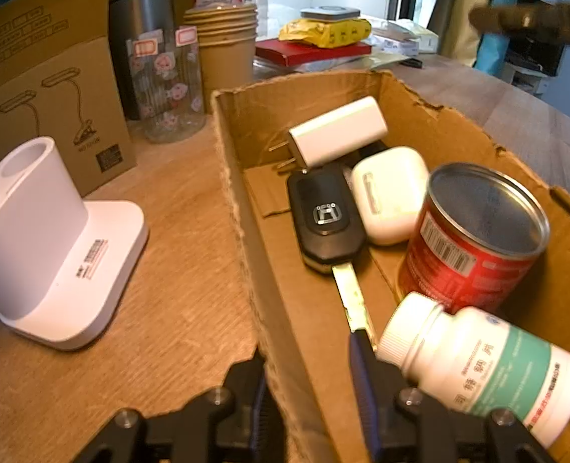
Prompt: Judging by depth only, is the steel tumbler located at 143,23 nearer to the viewer than the white earbud case located at 390,194? Write 1 for yes and 0 for no.
Response: 0

Prompt: If I'm looking through this camera, how far away is the surface at 401,380 (cm)? No need to be exact. Leave out the unit.
Response: 8

Prompt: Which of the red tin can located at 472,238 or the black car key located at 325,218 is the shorter distance from the camera?
Response: red tin can

Prompt: What distance separates the white charger located at 338,131 from the camera (cm)? No need to be exact. Leave out the unit.
Response: 17

Prompt: Let me check the distance from the red tin can located at 472,238 to the surface at 144,173. Answer in cm. No need to be exact. Leave out the unit.
Response: 23

Prompt: Could you estimate how far the white pill bottle located at 484,366 is from the camera (cm)? No need to be exact. Leave out the unit.
Response: 8

Prompt: Please determine whether the surface at 215,198 is closer to the camera than the surface at 536,156. Write 1 for yes and 0 for no.
Response: 1

Prompt: What's the z-distance of the surface at 321,257 from the camera (cm)? No need to be exact. Leave out the unit.
Response: 14

